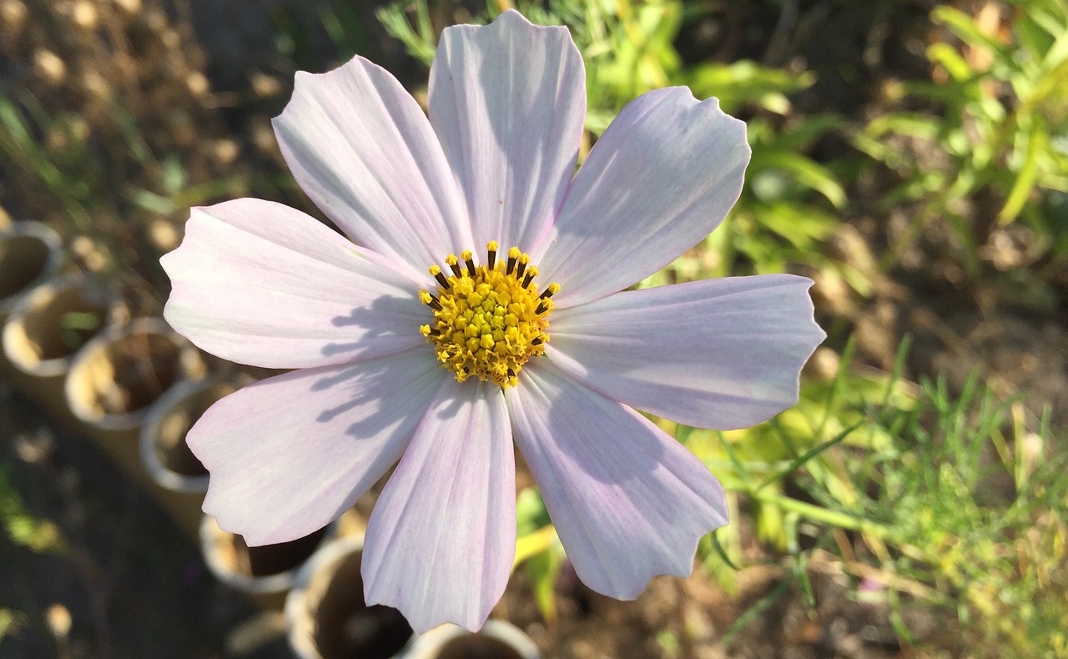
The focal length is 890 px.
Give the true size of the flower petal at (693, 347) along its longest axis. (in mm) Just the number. 30
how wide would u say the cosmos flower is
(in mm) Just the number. 72
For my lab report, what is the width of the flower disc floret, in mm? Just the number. 16
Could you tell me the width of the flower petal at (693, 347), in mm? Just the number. 16
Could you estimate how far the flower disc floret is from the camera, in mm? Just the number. 111
